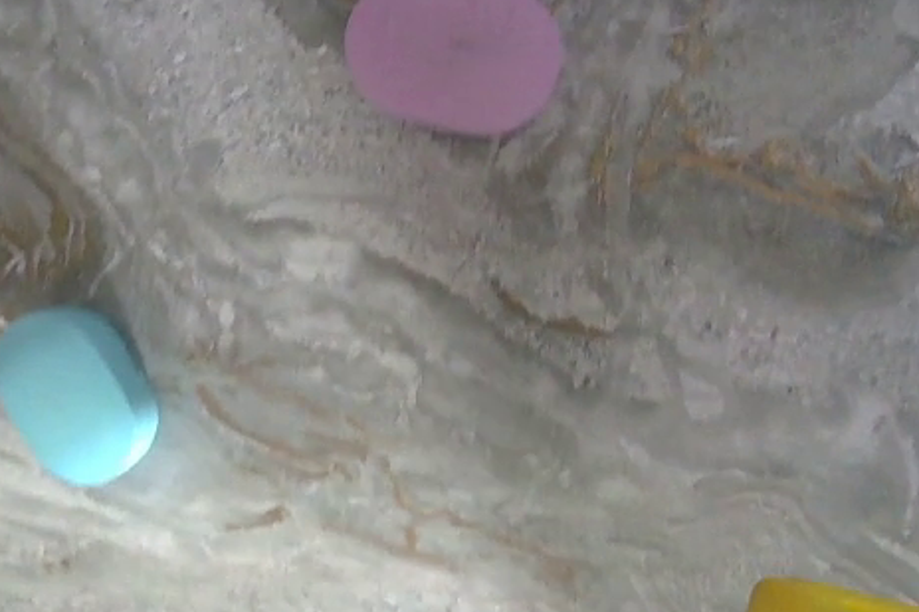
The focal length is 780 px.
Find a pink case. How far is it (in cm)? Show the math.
Pixel: (452, 50)
Edge pixels: (347, 22), (558, 78)
Size in pixels = sqrt((558 - 347)**2 + (78 - 22)**2) = 218 px
Physical size ~ 6.0 cm
Distance from the camera = focal length * physical size / size in pixels = 780 * 6.0 / 218 = 21.5 cm
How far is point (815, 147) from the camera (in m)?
0.22
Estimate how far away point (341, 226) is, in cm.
24.7
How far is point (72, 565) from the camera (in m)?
0.28
